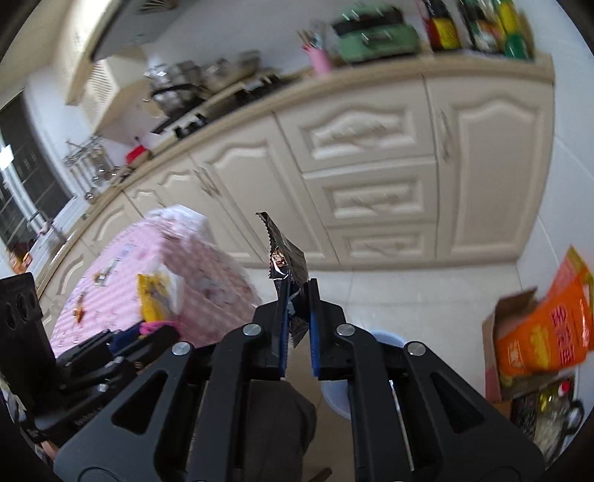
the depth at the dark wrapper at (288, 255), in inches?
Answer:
5.2 in
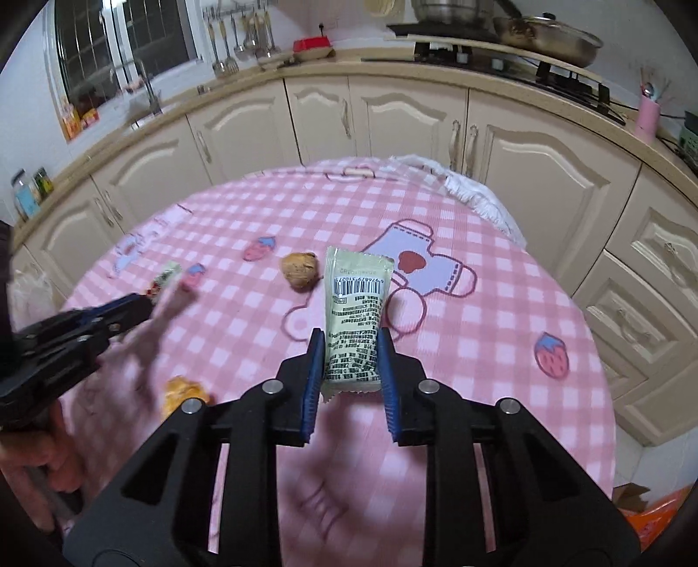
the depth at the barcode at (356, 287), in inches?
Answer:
5.1 in
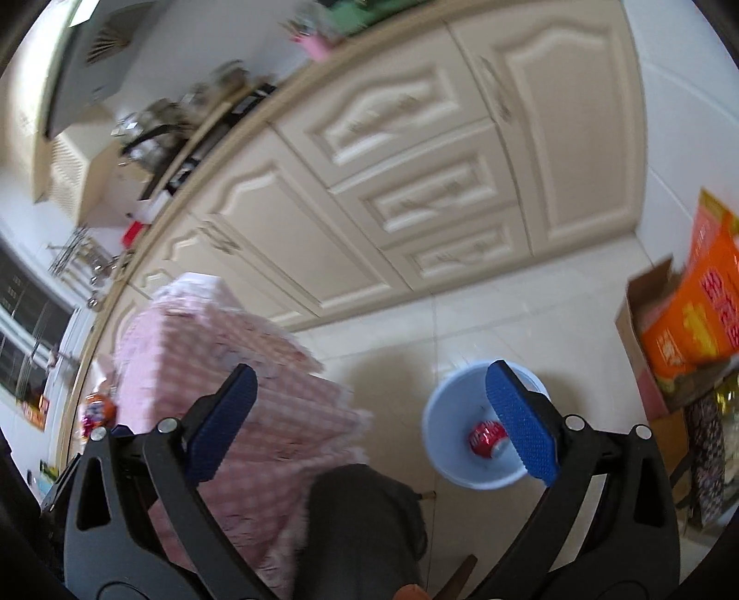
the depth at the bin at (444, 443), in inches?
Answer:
20.5 in
